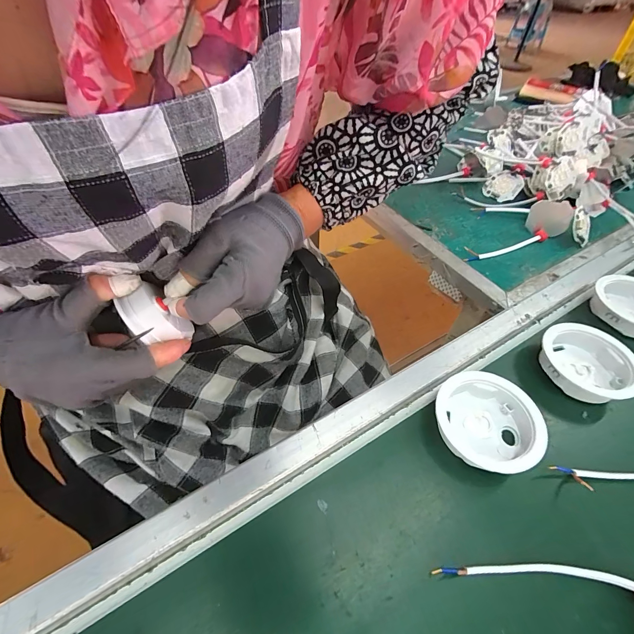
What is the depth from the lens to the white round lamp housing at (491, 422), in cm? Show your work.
Edge pixels: (437, 423), (546, 423)
Actual size across the line of sight ~ 8.2 cm
Size in the image = 546 - 437 = 109 px
Focal length ~ 330 px
Distance from the camera = focal length * actual size / size in the image = 330 * 8.2 / 109 = 24.8 cm
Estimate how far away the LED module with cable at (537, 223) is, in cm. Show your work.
Edge pixels: (466, 249), (574, 209)
Actual size across the line of sight ~ 14.3 cm
Size in the image = sqrt((574 - 466)**2 + (249 - 209)**2) = 115 px
Distance from the camera = focal length * actual size / size in the image = 330 * 14.3 / 115 = 41.0 cm
